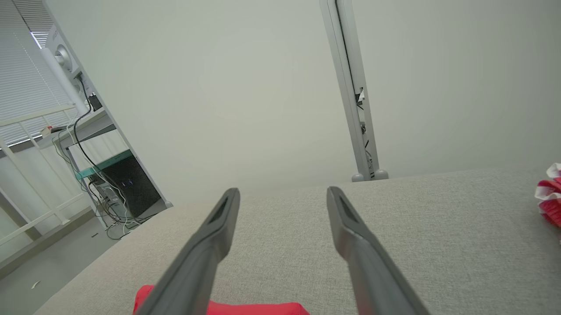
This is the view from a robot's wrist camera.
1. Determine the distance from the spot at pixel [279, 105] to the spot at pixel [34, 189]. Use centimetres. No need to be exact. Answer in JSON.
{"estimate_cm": 241}
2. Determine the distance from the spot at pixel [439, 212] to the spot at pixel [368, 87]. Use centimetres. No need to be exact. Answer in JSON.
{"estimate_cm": 42}
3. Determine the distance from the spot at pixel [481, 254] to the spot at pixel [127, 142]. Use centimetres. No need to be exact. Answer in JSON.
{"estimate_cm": 124}
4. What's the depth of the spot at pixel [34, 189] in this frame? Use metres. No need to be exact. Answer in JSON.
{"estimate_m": 1.78}
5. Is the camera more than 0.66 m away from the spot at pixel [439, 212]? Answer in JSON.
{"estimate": false}
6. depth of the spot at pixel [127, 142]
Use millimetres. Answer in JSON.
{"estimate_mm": 1005}
